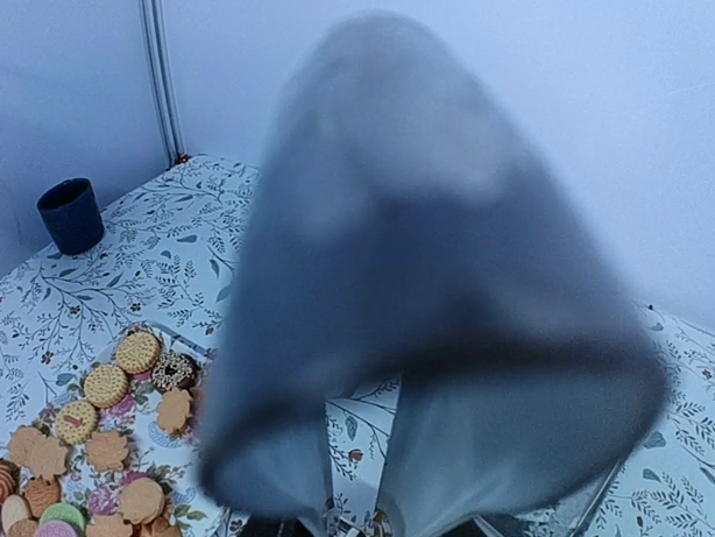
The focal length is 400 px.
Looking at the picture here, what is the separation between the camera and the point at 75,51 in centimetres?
47.1

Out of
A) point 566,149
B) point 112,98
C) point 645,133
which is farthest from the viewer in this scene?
point 112,98

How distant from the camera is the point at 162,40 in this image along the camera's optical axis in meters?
0.59

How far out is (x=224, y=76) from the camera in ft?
1.93

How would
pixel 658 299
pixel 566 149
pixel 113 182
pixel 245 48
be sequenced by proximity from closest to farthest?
pixel 566 149, pixel 658 299, pixel 245 48, pixel 113 182

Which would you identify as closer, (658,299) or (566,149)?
(566,149)

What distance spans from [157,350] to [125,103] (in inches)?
20.22

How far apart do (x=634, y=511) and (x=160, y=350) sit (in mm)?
472

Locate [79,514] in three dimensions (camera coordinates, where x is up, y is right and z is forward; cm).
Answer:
(-19.7, -22.1, 22.0)

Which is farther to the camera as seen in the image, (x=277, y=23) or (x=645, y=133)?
(x=277, y=23)

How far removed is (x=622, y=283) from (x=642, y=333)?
3.26 inches

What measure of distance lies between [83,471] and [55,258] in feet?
1.20

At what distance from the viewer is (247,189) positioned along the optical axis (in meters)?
0.62

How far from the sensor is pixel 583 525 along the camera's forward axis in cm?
23.6

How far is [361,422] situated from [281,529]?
0.901 feet

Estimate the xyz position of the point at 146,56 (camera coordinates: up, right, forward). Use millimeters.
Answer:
(399, -398, 600)

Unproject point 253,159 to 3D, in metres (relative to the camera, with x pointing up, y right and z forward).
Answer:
(0.194, -0.185, 0.670)

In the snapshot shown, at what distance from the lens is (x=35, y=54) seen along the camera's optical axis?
411 millimetres

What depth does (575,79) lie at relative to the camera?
35.1cm

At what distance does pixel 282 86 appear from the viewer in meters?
0.55

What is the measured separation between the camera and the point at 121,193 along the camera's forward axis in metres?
0.67

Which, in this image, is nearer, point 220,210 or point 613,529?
point 613,529

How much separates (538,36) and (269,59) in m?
0.38
